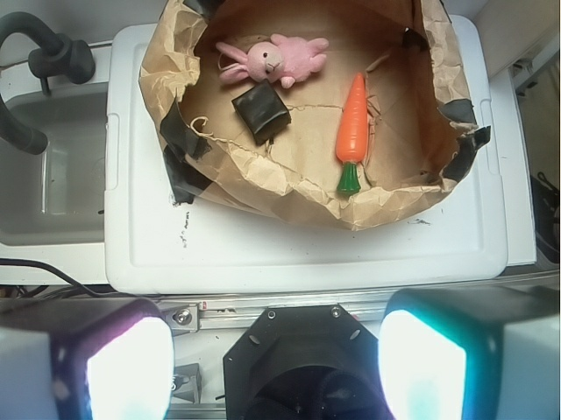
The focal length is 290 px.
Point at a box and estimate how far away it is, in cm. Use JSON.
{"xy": [260, 113], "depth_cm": 27.1}
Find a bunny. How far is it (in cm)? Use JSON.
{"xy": [276, 59], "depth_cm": 27.0}
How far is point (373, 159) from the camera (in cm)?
29.2
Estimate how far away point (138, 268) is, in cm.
29.3
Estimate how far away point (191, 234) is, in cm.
29.5
